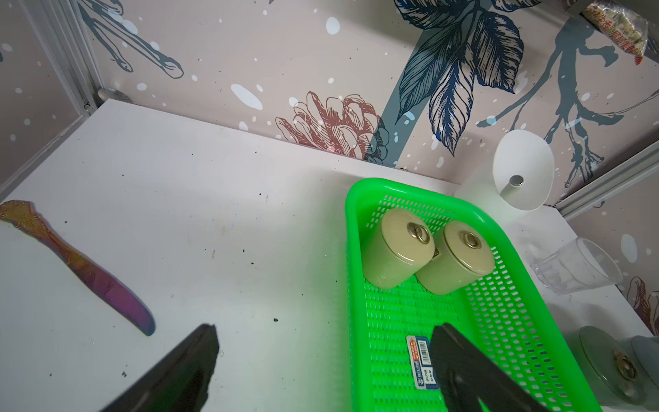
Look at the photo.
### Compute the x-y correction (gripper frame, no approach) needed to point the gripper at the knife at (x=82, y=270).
left 264mm, down 88mm

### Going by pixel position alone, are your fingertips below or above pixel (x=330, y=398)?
above

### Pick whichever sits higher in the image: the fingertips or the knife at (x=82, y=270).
the knife at (x=82, y=270)

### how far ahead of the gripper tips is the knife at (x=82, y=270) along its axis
roughly 130mm

